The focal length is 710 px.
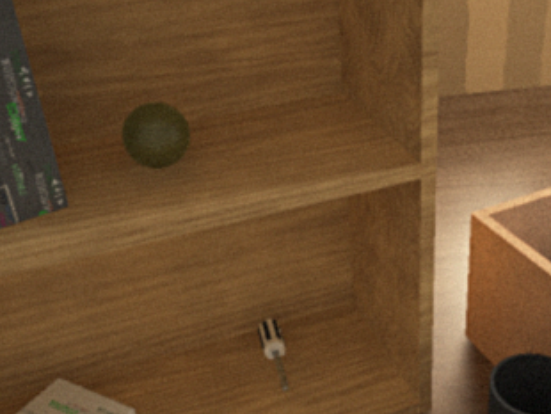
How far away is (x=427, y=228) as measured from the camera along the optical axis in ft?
2.050

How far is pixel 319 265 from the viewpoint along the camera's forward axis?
84.4 cm

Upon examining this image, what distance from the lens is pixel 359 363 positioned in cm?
79.2

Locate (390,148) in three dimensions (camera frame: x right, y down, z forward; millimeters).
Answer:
(101, -52, 621)

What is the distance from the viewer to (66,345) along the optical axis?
79.5 centimetres

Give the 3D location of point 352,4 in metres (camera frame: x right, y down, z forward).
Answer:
(0.073, -0.189, 0.660)

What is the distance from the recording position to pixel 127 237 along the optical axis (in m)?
0.545

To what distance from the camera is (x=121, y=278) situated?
0.775 m

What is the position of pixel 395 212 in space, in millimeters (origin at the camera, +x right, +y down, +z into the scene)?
(115, 5, 674)

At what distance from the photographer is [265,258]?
817 mm

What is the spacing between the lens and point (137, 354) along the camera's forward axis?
2.716ft

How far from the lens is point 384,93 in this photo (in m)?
0.633
